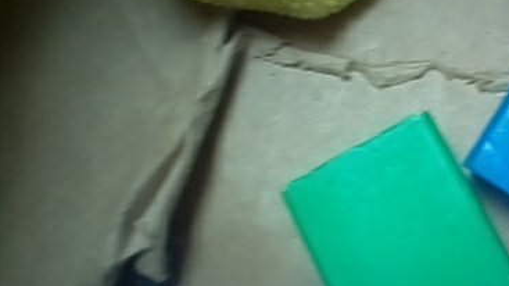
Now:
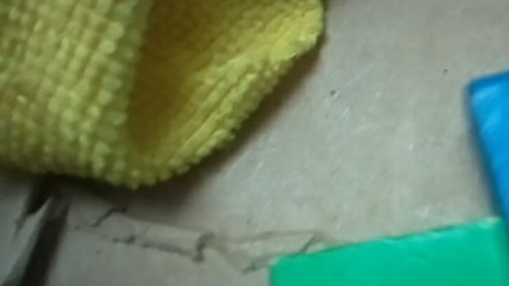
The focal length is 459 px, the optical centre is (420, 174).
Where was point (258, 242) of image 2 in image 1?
[390, 67]
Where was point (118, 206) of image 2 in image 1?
[287, 40]
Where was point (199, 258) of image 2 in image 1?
[347, 78]
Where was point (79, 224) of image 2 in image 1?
[258, 54]
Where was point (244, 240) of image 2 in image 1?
[380, 66]
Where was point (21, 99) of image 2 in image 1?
out of view
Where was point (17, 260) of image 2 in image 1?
[216, 75]
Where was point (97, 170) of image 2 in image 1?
out of view
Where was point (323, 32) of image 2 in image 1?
out of view
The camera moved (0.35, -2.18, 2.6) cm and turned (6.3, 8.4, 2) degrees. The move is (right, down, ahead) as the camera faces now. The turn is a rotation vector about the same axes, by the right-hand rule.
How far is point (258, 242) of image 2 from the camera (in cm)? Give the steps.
Same point in image 1: (390, 67)
Lens distortion: small
Without the rotation = (390, 67) rotated by (-6.3, -8.4, -2) degrees = (320, 120)
Parallax in y = 120 - 242 = -122 px
Pixels from centre = 120 - 174 = -54 px
Depth = (focal length * move down - pixels from centre * move ahead) / parallax = (459 * (-2.18) - (-54) * 2.6) / (-122) = (-1000.62 - (-140.4)) / (-122) = -860.22 / (-122) = 7.1 cm
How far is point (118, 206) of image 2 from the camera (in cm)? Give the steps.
Same point in image 1: (287, 40)
Lens distortion: too large to triangulate
Depth ≈ 7.0 cm
